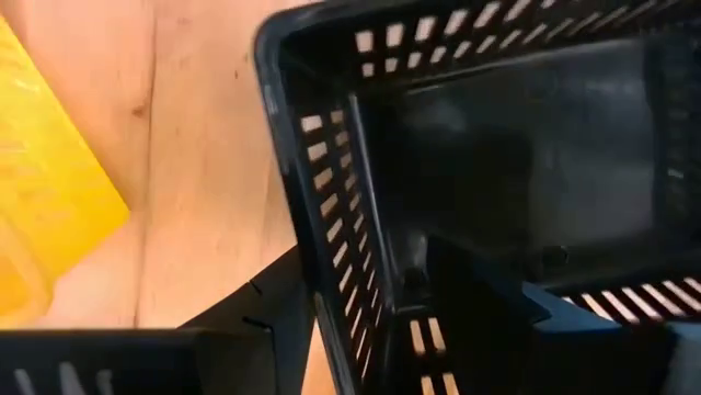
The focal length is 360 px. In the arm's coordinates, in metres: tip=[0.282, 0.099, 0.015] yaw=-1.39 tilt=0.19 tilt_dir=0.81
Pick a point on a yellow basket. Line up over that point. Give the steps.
Yellow basket: pixel (61, 204)
Going straight down, the gripper lands at: (388, 234)
Offset right in the image ~ -0.103 m
Offset up in the image ~ 0.016 m
Image right, in the arm's axes = (cos(yaw), sin(yaw)) = (cos(-1.39), sin(-1.39)) = (0.180, -0.984)
Image up, in the arm's axes = (-sin(yaw), cos(yaw)) = (0.984, 0.180)
Move = offset right * image right + offset up * image up = -0.103 * (0.180, -0.984) + 0.016 * (0.984, 0.180) = (-0.003, 0.104) m
New position = tip + move = (0.282, 0.099) + (-0.003, 0.104) = (0.279, 0.203) m
Distance to move = sqrt((-0.003)**2 + 0.104**2) = 0.104 m
Lined up before moving (within 0.02 m)? 0.104 >= 0.02, so no
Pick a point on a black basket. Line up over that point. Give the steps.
Black basket: pixel (485, 121)
Going straight down, the gripper lands at: (388, 234)
Offset right in the image ~ 0.033 m
Offset up in the image ~ 0.042 m
Image right, in the arm's axes = (cos(yaw), sin(yaw)) = (cos(-1.39), sin(-1.39)) = (0.180, -0.984)
Image up, in the arm's axes = (-sin(yaw), cos(yaw)) = (0.984, 0.180)
Move = offset right * image right + offset up * image up = 0.033 * (0.180, -0.984) + 0.042 * (0.984, 0.180) = (0.047, -0.025) m
New position = tip + move = (0.282, 0.099) + (0.047, -0.025) = (0.329, 0.074) m
Distance to move = sqrt(0.047**2 + (-0.025)**2) = 0.053 m
Lined up before moving (within 0.02 m)? 0.053 >= 0.02, so no
